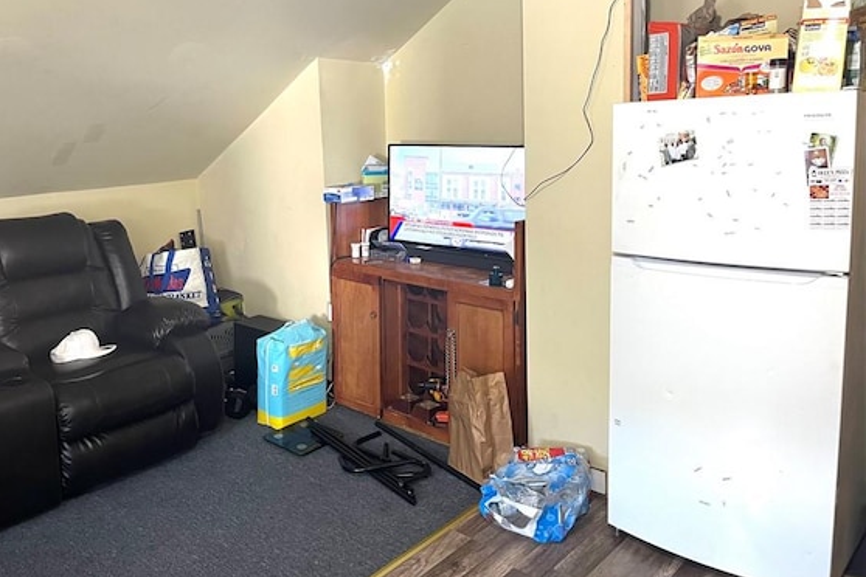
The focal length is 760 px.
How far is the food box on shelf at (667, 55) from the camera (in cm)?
245.5
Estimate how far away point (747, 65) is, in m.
2.267
